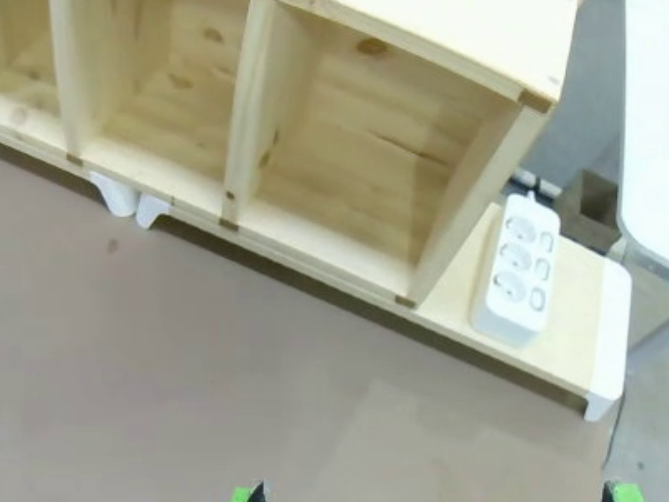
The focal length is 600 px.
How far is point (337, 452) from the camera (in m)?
0.563
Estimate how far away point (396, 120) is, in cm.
63.0
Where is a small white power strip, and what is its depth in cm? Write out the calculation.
Position in the image: (518, 267)
Endpoints: (486, 259), (550, 278)
Size in pixels = sqrt((550 - 486)^2 + (278 - 259)^2) = 67 px
Physical size: about 7.3 cm
Distance from the camera = focal length * physical size / size in pixels = 600 * 7.3 / 67 = 65.4 cm
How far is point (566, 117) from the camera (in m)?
2.608
